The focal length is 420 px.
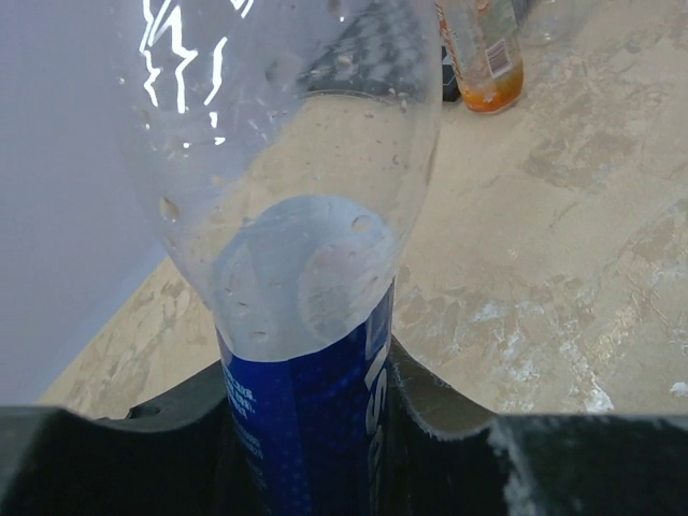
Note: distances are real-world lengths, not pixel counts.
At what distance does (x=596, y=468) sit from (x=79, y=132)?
65.2 cm

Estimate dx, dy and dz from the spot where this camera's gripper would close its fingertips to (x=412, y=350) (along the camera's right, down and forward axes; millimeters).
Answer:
(60, 52, 208)

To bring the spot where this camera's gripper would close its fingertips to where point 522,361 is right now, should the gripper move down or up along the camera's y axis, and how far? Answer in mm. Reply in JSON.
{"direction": "down", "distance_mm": 50}

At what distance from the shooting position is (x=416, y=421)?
0.067m

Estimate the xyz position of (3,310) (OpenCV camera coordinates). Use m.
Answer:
(-0.460, 0.065, 0.548)

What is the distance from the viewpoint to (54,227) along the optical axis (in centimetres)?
55.4

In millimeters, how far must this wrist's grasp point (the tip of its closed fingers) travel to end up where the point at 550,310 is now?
238

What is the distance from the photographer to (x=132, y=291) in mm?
618

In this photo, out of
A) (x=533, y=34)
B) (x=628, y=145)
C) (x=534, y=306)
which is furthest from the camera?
(x=533, y=34)

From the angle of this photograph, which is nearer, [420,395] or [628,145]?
[420,395]

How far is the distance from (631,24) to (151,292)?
0.674 meters

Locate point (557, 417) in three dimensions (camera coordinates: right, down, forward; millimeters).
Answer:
(17, 13, 34)

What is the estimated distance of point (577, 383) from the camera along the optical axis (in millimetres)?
285

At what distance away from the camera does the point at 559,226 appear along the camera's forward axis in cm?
35.6

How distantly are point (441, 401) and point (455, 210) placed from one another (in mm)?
358

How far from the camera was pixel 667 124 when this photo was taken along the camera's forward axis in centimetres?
36.2

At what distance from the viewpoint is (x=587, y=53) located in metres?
0.454

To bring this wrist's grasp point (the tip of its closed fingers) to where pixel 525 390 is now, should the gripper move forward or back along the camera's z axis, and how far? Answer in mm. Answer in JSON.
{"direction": "forward", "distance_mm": 150}

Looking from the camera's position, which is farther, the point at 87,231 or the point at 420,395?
the point at 87,231

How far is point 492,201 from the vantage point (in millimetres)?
403

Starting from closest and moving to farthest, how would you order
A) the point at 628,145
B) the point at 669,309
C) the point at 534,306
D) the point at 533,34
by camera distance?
1. the point at 669,309
2. the point at 534,306
3. the point at 628,145
4. the point at 533,34

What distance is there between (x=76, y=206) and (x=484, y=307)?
0.540 meters

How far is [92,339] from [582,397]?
613mm

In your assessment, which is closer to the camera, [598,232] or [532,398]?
[532,398]

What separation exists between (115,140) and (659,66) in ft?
2.104

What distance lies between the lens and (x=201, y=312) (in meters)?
0.515

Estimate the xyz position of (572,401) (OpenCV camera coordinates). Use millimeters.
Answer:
(150, 95, 281)
